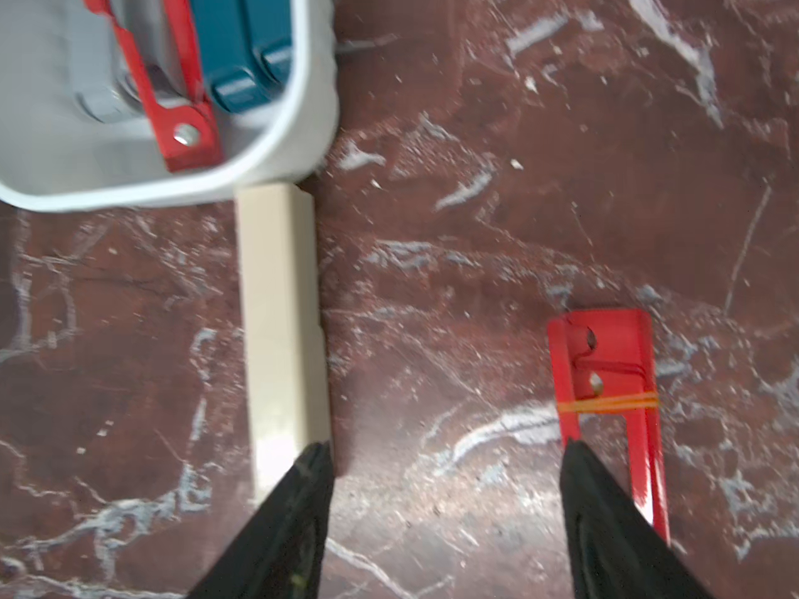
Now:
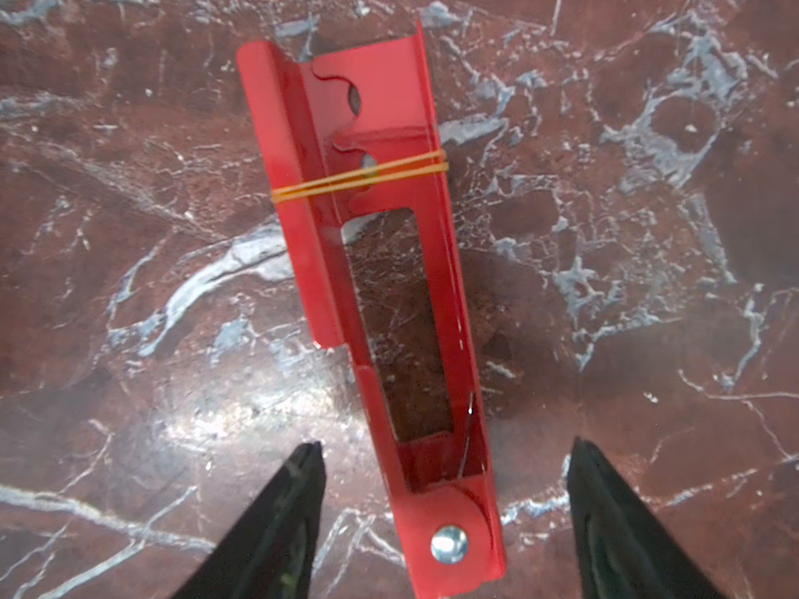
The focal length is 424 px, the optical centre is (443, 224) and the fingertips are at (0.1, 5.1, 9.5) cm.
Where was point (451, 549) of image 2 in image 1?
out of view
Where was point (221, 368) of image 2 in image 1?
[481, 496]
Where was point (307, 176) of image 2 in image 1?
[576, 397]
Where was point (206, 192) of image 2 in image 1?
[490, 379]
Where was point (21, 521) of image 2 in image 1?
[342, 570]
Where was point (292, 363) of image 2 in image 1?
[527, 503]
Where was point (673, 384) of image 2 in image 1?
out of view
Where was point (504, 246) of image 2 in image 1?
[683, 452]
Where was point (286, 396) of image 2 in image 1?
[521, 527]
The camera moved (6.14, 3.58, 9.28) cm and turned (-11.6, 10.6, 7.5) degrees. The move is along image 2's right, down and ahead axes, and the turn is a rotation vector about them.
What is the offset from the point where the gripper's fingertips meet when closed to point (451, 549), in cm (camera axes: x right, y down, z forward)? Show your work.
Same point in image 1: out of view, so can't triangulate
Depth by eye: about 12.2 cm
Right of the camera: about 0.2 cm
Down from the camera: about 8.7 cm
Offset = (right, down, depth) - fingertips = (0.2, 8.7, 12.2) - (0.1, 5.1, 9.5) = (0.1, 3.6, 2.7) cm
Between the fingers? no
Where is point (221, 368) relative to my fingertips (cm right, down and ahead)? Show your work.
Same point in image 1: (481, 496)
Lens distortion: small
With the camera's turn undone = (481, 496) rotated by (11.6, -10.6, -7.5) degrees = (429, 385)
Shift in x = 429 - 221 = 208 px
Pixels from centre = 429 - 443 = -14 px
Depth = (focal length * move right - pixels from centre * move ahead) / shift = (424 * 6.14 - (-14) * 9.28) / 208 = (2603.36 - (-129.92)) / 208 = 2733.28 / 208 = 13.1 cm
Right of the camera: about -6.9 cm
Down from the camera: about 4.2 cm
Offset = (right, down, depth) - fingertips = (-6.9, 4.2, 13.1) - (0.1, 5.1, 9.5) = (-7.0, -0.9, 3.6) cm
Between the fingers? no
